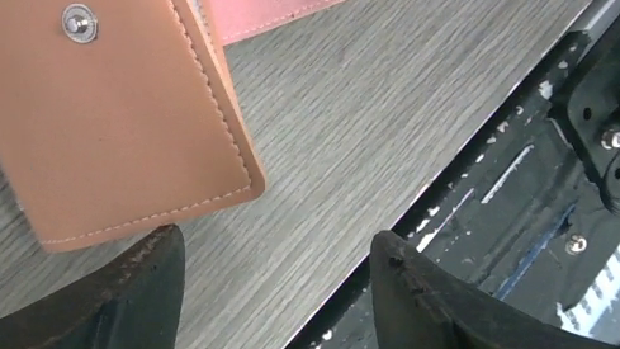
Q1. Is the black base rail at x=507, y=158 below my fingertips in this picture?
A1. No.

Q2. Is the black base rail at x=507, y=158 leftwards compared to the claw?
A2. No.

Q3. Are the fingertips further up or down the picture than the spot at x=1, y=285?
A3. Up.

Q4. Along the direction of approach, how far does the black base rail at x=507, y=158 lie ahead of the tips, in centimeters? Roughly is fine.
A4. 9 cm.

